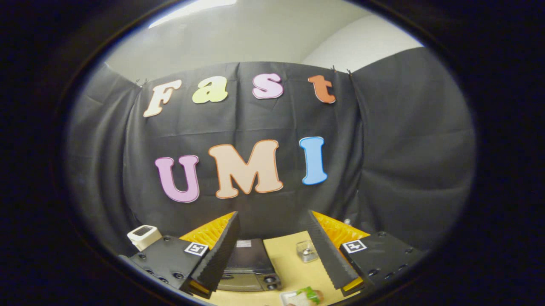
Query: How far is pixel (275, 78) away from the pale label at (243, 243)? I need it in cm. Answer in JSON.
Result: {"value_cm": 99}
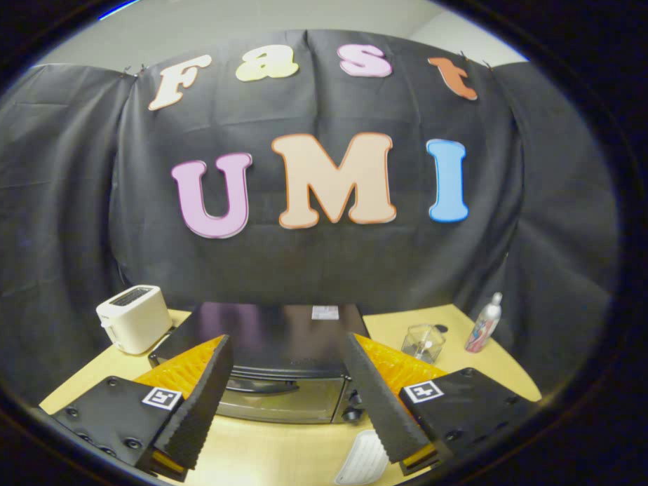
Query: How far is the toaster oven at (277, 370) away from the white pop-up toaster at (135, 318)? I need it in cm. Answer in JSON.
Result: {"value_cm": 44}
